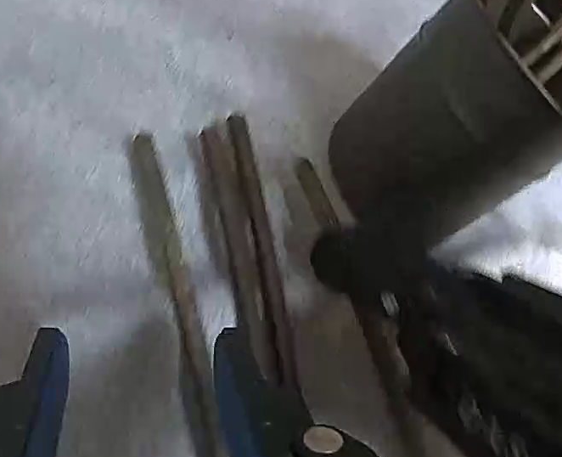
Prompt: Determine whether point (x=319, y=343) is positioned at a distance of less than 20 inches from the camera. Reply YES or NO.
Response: YES

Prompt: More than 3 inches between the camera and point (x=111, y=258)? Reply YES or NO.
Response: YES

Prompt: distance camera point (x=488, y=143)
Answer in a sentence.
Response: It's 6.7 inches away.

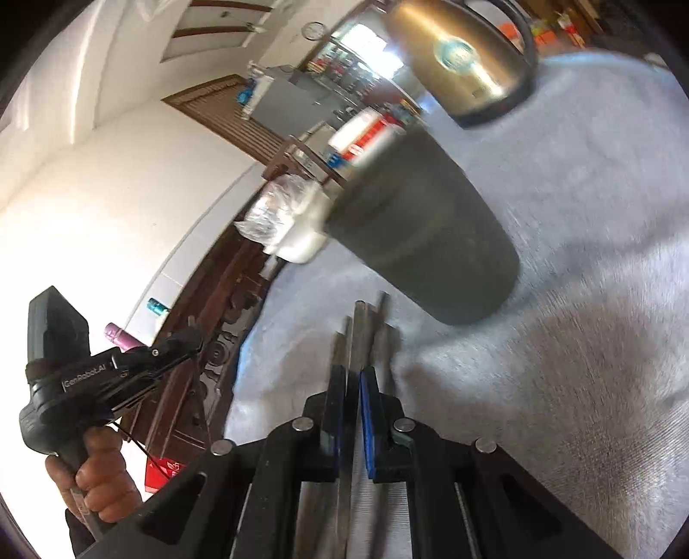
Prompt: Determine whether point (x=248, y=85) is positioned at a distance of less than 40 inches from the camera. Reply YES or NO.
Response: NO

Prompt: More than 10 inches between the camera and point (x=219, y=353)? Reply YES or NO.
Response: YES

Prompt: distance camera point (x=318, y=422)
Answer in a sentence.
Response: It's 3.3 inches away.

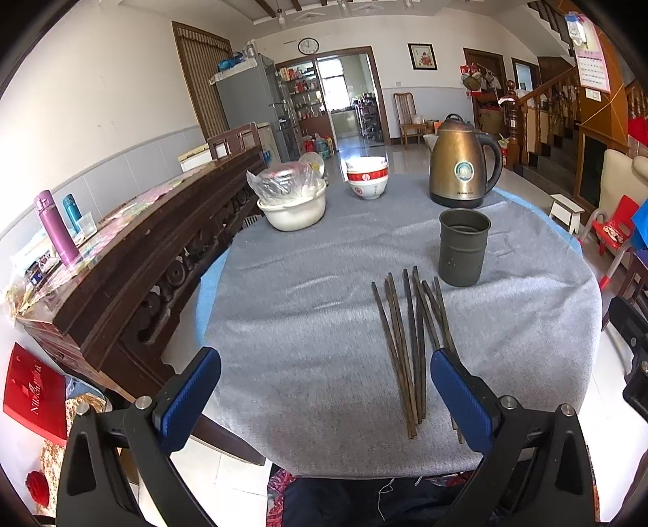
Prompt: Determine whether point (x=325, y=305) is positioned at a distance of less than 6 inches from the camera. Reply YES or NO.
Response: NO

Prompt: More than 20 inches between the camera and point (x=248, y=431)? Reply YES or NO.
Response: NO

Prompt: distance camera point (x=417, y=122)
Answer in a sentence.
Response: It's 140.2 inches away.

